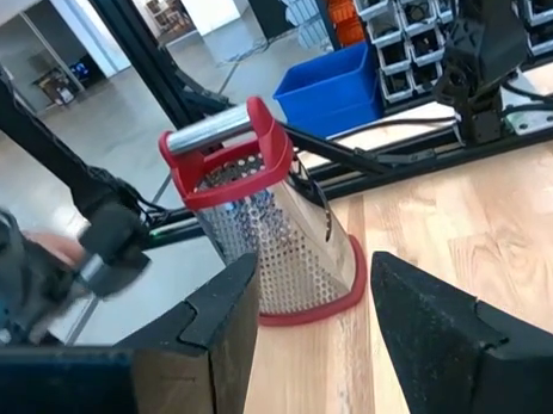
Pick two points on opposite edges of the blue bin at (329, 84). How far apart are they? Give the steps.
Physical size ≈ 54.6 cm
Opposite edges: (279, 101), (374, 68)
Size in the image = √((374 - 279)² + (101 - 68)²) = 101 px
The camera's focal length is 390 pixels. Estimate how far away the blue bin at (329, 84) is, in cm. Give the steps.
Distance = focal length · physical size / size in the image = 390 · 54.6 / 101 = 210.8 cm
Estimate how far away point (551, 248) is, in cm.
37.3
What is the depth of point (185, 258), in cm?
212.6
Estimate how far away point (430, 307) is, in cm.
7.2
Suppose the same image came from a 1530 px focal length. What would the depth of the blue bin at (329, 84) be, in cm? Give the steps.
Distance = focal length · physical size / size in the image = 1530 · 54.6 / 101 = 827.1 cm
